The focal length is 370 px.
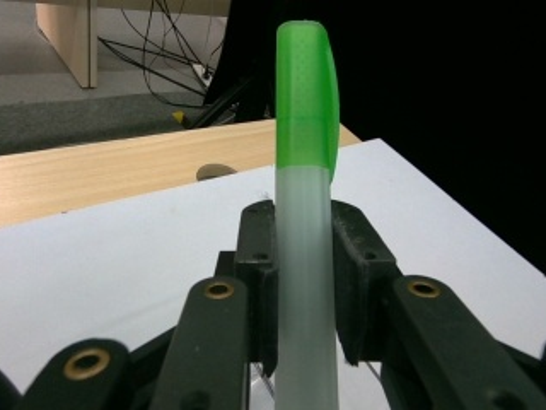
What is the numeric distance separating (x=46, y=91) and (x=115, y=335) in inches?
60.04

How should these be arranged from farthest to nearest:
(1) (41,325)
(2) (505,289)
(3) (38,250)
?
(2) (505,289)
(3) (38,250)
(1) (41,325)

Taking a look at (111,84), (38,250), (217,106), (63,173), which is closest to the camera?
(38,250)

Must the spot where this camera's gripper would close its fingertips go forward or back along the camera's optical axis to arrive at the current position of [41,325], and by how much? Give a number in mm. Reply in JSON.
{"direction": "forward", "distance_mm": 95}

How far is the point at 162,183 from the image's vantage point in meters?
0.348

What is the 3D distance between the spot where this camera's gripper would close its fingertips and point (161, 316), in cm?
16.0

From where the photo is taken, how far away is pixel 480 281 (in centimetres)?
36.2

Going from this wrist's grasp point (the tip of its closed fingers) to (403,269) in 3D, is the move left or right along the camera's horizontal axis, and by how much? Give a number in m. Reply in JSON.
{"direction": "right", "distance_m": 0.111}

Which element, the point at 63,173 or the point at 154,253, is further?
the point at 63,173

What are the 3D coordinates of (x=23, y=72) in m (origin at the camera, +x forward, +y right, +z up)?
(1.448, -1.002, 0.531)

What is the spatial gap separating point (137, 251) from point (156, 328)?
61 millimetres

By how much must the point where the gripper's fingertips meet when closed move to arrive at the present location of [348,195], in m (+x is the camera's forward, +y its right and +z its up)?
(0.283, 0.072, 0.016)

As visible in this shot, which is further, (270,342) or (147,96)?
(147,96)

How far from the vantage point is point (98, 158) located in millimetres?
346

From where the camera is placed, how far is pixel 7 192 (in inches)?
11.31

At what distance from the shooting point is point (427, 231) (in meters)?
0.395

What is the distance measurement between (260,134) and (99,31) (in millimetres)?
1624

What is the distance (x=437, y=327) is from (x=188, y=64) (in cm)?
194.7

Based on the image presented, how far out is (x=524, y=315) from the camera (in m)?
0.347

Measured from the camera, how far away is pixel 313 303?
0.286 ft

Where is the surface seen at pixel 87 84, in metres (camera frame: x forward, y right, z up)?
(1.464, -0.745, 0.485)

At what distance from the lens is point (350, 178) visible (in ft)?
1.376

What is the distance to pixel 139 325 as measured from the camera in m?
0.226

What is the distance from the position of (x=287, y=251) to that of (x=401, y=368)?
36mm

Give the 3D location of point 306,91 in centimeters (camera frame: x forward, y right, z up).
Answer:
(11.1, 1.0, 3.4)

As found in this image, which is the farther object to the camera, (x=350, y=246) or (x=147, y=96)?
(x=147, y=96)

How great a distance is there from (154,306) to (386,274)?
0.197 metres
